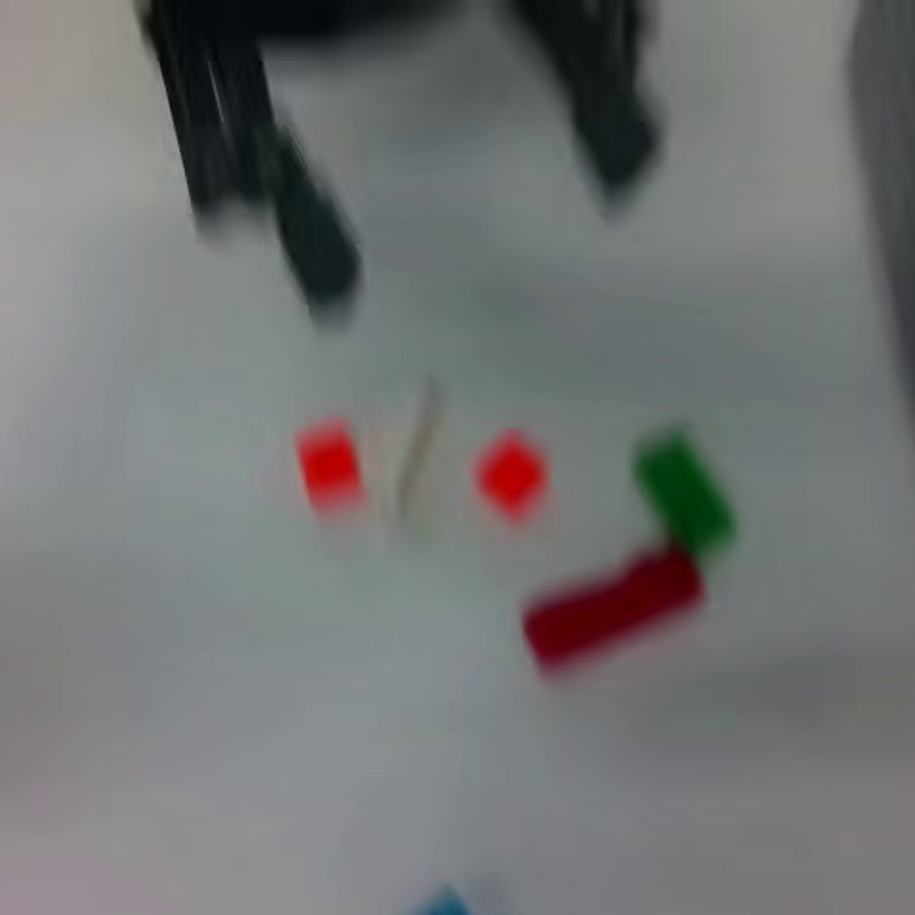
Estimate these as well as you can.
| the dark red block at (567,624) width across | 1.5 centimeters |
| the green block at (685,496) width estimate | 1.8 centimeters |
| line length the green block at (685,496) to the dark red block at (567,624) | 4.8 centimeters |
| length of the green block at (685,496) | 3.6 centimeters |
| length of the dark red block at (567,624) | 4.9 centimeters |
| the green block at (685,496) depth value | 31.6 centimeters |
